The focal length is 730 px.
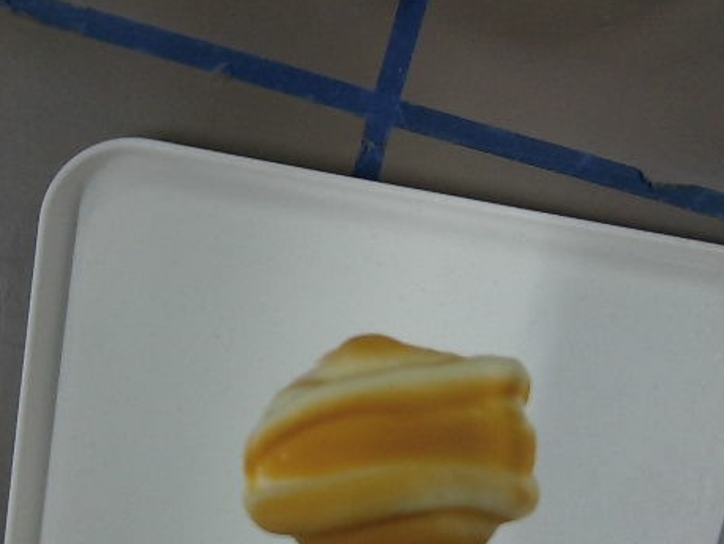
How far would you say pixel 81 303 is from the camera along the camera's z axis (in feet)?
0.902

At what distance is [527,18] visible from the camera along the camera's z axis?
10.97 inches

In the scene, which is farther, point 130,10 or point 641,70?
point 641,70

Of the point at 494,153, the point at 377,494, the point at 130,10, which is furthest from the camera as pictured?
the point at 494,153

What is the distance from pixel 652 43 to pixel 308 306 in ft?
0.542

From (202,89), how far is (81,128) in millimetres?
47

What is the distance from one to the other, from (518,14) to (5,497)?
275 mm

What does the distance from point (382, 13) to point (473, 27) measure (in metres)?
0.035

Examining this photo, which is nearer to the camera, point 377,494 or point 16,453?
point 377,494

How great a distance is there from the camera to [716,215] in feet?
0.979

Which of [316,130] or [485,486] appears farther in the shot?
[316,130]

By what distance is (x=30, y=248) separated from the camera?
0.891 feet

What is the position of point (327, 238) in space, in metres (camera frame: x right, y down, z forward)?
(-0.013, -0.013, 0.281)

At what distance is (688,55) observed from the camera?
11.30 inches

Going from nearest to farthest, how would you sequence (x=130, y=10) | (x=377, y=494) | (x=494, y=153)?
(x=377, y=494)
(x=130, y=10)
(x=494, y=153)

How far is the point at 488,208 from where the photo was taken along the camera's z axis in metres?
0.284

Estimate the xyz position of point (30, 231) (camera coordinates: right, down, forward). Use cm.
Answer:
(-12.5, -1.6, 27.1)

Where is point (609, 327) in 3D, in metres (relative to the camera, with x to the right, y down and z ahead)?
(0.100, 0.022, 0.298)

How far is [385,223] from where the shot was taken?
28.3 centimetres

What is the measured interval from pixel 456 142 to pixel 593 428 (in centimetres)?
13.1

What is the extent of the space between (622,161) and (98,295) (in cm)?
20.9

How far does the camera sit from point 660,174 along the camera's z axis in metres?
0.293

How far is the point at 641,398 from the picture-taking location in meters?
0.304
